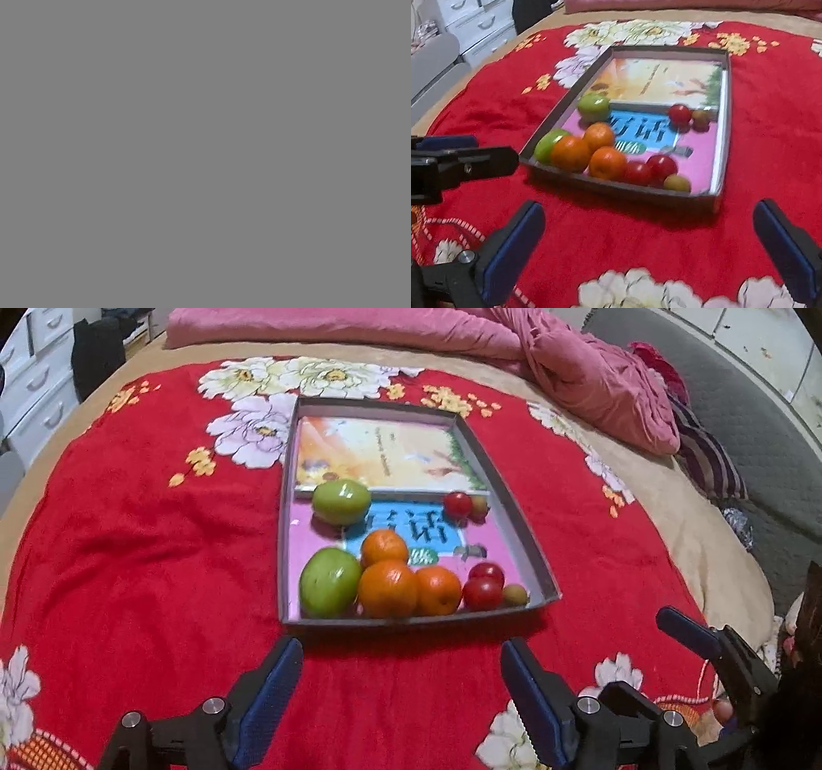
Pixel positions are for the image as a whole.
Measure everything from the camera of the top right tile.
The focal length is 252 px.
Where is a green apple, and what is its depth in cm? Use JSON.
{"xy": [545, 145], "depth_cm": 26.6}
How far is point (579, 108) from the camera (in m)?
0.33
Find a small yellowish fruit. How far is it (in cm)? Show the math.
Location: (677, 183)
Opposite edges: (663, 181), (690, 184)
Size in pixels = √((690 − 663)² + (184 − 181)²) = 27 px
Real size ≈ 2.5 cm
Depth = focal length × real size ÷ size in pixels = 252 × 2.5 ÷ 27 = 23.3 cm
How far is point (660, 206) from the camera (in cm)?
23.6
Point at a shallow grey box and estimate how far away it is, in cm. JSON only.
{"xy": [725, 129], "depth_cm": 27.9}
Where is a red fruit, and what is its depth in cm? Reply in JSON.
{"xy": [679, 115], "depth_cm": 30.6}
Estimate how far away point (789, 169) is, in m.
0.24
